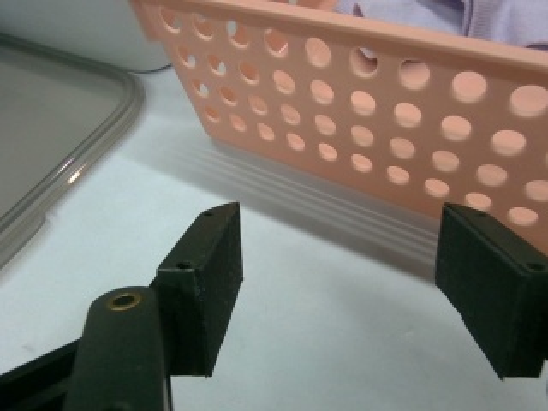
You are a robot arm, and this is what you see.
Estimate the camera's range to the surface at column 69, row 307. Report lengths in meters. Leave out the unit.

0.157

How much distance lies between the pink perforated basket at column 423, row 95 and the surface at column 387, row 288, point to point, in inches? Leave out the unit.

2.9

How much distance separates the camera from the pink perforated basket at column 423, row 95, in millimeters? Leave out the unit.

103

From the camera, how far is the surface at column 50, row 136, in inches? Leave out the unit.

8.7

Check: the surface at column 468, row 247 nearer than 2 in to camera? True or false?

false

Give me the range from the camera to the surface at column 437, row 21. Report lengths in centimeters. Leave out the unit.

19.7

